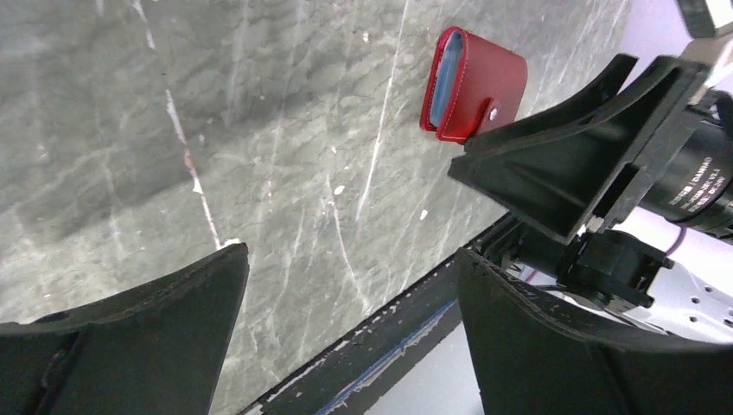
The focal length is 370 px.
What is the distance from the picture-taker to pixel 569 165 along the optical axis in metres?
0.203

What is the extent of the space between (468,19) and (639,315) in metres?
0.340

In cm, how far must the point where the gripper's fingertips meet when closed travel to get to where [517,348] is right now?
7.6

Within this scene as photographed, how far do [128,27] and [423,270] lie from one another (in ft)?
0.980

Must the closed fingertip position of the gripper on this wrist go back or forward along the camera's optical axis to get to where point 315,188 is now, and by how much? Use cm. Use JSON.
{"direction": "forward", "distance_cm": 8.5}

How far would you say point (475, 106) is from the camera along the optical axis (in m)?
0.285

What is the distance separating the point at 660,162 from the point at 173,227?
0.245 m

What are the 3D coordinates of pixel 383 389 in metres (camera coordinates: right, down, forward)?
(0.019, 0.188, 0.389)

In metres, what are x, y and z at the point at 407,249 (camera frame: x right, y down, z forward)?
(0.037, 0.035, 0.331)

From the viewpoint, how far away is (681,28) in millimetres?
510

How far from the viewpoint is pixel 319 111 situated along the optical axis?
216mm

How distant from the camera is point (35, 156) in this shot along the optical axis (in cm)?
13.7

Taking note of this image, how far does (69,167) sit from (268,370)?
0.185 m

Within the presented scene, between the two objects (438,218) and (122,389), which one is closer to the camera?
(122,389)

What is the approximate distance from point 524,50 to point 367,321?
28.8 cm

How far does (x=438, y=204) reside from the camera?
34.0 cm

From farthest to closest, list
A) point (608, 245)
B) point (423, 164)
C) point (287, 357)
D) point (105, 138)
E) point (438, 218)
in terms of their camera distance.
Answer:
point (608, 245)
point (438, 218)
point (423, 164)
point (287, 357)
point (105, 138)

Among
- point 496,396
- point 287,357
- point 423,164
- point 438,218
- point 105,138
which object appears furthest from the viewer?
point 438,218

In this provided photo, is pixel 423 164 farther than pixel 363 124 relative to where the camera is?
Yes

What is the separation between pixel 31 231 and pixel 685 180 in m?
0.309

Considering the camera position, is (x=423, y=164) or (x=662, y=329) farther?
(x=662, y=329)

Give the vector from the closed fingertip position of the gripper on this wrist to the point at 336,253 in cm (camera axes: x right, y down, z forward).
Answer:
(-1.5, 1.4, 12.1)

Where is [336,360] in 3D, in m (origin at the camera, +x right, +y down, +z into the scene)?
(-0.025, 0.129, 0.319)

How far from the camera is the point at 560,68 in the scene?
16.26 inches

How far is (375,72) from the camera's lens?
0.234 m

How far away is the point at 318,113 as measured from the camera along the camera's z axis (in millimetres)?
216

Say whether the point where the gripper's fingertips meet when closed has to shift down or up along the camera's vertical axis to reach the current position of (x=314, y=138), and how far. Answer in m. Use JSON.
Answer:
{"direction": "up", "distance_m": 0.059}
